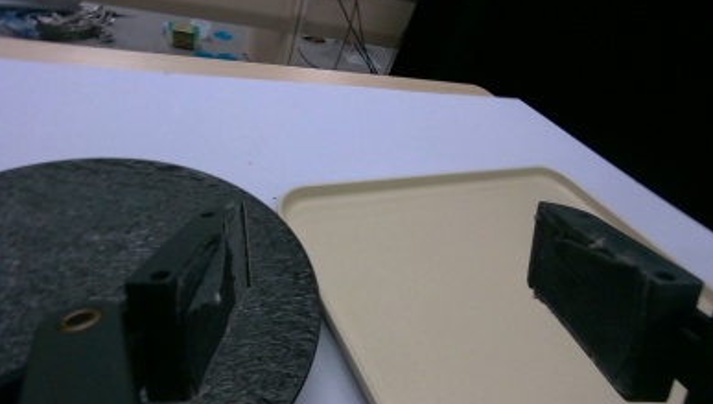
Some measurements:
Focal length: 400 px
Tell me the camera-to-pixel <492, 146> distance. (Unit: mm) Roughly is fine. 516
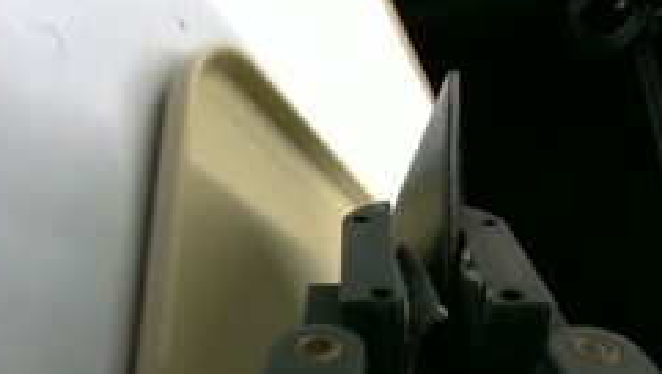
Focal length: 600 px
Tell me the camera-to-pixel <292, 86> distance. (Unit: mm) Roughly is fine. 284
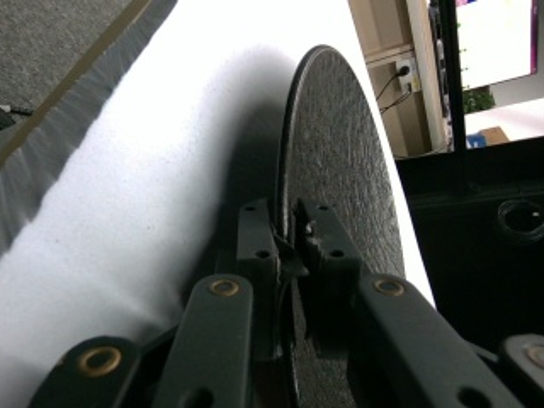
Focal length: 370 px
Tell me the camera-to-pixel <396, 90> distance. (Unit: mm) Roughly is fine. 1301
